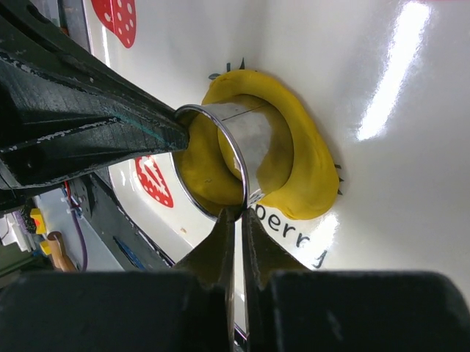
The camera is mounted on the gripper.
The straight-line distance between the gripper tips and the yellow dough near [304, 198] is 0.032 m.
